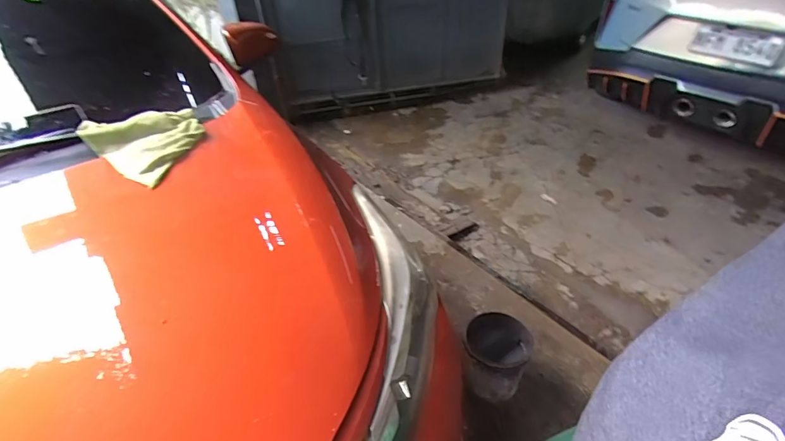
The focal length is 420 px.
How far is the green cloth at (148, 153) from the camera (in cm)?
95.6
